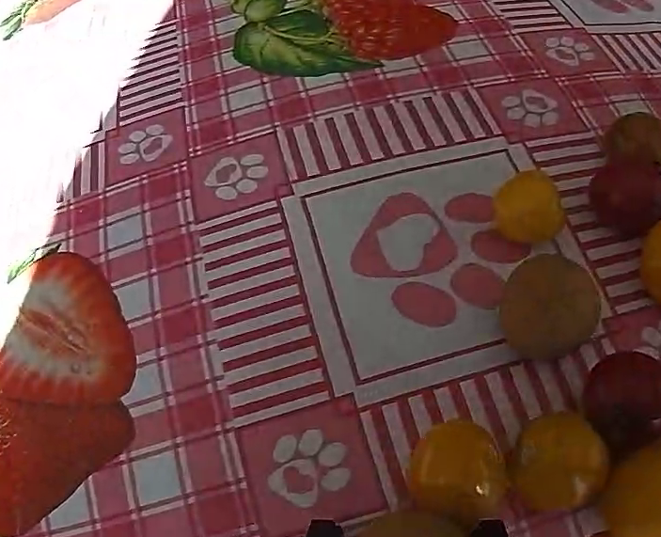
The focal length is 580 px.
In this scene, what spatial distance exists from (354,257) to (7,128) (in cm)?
16.5

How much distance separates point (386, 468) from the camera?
12.6 centimetres

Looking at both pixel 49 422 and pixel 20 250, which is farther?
pixel 20 250

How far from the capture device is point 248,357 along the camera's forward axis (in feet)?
0.477

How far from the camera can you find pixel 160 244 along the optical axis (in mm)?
168

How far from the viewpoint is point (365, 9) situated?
8.68 inches

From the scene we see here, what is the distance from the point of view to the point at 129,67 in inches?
8.65

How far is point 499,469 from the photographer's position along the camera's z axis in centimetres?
11.0

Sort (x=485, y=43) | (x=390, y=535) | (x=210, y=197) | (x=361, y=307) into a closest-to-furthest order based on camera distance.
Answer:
(x=390, y=535), (x=361, y=307), (x=210, y=197), (x=485, y=43)

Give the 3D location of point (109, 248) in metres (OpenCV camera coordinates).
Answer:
(-0.068, -0.008, 0.170)

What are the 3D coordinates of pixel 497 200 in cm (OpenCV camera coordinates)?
(4.3, -1.9, 14.8)

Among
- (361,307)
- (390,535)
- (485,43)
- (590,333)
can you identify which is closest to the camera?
(390,535)

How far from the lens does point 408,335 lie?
0.143 metres

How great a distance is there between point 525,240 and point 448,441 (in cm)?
6.1

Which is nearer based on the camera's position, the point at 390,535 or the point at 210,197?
the point at 390,535

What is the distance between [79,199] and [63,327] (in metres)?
0.048

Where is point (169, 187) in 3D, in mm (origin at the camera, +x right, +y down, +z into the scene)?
(-51, -27, 180)

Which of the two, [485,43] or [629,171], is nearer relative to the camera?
[629,171]

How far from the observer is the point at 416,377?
137 millimetres

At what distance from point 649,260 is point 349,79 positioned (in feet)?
0.382

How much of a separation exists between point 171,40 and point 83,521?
0.185 m

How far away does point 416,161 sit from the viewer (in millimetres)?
173

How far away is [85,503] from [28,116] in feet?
0.535
